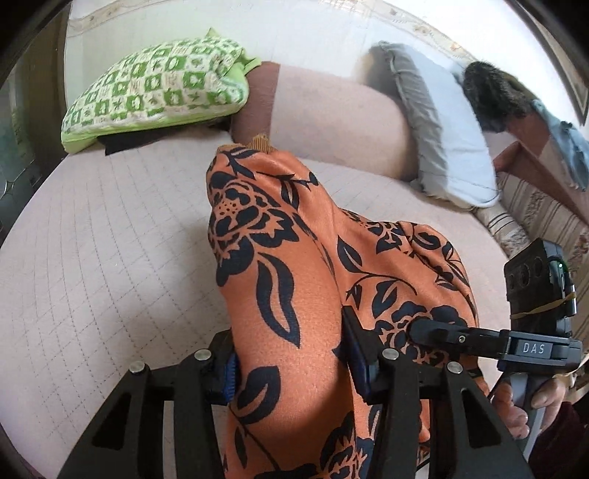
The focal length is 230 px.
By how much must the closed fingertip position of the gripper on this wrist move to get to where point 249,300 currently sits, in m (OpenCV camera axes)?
(-0.017, -0.016, -0.044)

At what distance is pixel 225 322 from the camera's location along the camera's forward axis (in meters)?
0.233

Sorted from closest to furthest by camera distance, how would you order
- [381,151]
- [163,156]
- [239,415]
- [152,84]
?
[239,415]
[152,84]
[163,156]
[381,151]

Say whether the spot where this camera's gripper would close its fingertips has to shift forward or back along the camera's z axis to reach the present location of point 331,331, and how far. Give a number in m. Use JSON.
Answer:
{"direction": "back", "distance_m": 0.043}

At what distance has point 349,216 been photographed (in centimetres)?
18.6

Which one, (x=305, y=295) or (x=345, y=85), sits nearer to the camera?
(x=305, y=295)

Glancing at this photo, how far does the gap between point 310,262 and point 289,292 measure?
0.018 meters

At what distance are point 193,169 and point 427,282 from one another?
0.414 meters

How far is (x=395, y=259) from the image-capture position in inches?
6.70

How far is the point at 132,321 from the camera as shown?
198 millimetres

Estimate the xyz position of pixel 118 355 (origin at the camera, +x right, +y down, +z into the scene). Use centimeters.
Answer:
(-18.8, 11.0, 16.8)

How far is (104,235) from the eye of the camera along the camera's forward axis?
248 millimetres

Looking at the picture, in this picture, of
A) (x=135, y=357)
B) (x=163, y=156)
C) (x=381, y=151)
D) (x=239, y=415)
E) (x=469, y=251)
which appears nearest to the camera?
(x=239, y=415)

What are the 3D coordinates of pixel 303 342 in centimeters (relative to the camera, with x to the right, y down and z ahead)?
(0.4, 3.4, 8.0)

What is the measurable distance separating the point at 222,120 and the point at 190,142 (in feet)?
0.383

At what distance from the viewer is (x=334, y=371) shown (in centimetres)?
7.9

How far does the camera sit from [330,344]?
3.32 inches

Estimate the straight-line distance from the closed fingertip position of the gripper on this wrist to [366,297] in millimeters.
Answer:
62

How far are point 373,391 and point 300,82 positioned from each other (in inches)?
23.46

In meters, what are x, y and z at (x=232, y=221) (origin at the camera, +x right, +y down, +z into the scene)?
(-0.030, -0.015, 0.108)

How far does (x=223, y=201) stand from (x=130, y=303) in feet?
0.652

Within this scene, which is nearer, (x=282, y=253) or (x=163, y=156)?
(x=282, y=253)

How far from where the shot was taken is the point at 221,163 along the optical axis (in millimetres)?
131

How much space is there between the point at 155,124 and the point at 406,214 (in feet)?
1.890

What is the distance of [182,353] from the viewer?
19.6cm

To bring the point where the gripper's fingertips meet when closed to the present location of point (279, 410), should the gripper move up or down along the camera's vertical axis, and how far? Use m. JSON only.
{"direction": "down", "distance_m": 0.023}
